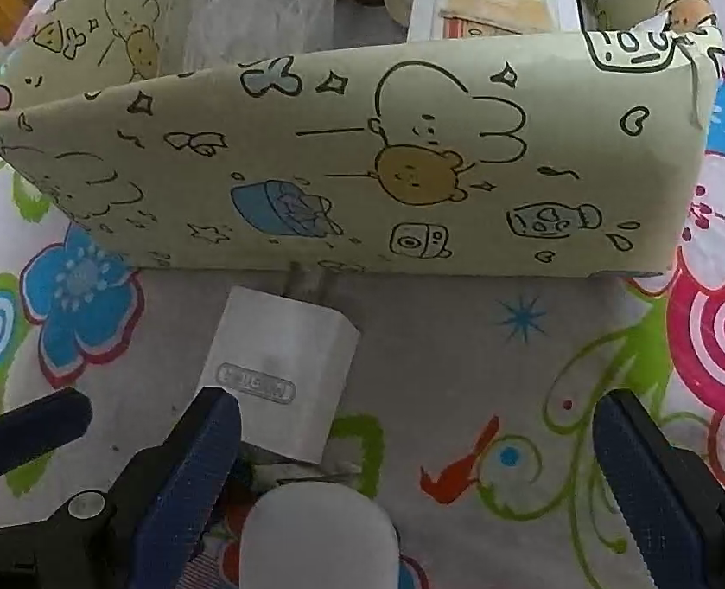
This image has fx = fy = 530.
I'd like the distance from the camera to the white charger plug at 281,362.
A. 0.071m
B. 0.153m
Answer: B. 0.153m
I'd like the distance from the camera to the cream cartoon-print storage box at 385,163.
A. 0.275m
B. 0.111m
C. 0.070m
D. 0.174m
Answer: B. 0.111m
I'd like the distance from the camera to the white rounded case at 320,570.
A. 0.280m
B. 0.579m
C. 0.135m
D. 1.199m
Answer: C. 0.135m
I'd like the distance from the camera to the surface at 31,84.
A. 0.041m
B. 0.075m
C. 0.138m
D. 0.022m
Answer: C. 0.138m
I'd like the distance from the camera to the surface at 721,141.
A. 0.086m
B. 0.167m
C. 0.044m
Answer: B. 0.167m
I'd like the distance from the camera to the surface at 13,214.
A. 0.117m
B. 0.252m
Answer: B. 0.252m
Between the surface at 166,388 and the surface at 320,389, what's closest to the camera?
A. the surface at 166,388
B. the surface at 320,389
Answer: B. the surface at 320,389
